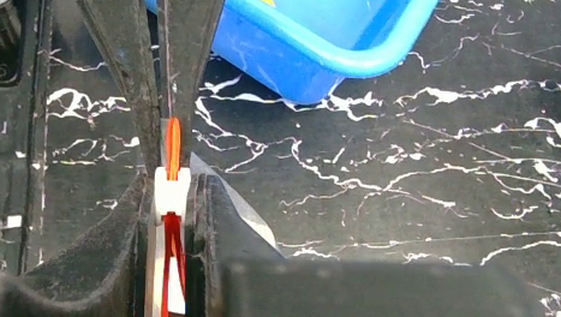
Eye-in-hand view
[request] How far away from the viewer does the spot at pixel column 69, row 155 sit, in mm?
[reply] That's 393 millimeters.
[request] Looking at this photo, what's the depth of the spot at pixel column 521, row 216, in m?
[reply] It's about 0.453 meters away.
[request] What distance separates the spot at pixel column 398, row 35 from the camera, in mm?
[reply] It's 337 millimeters away.
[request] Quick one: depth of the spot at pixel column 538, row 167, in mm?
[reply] Its depth is about 473 millimeters.
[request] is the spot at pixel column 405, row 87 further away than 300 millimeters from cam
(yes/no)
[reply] yes
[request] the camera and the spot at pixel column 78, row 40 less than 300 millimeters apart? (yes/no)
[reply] no
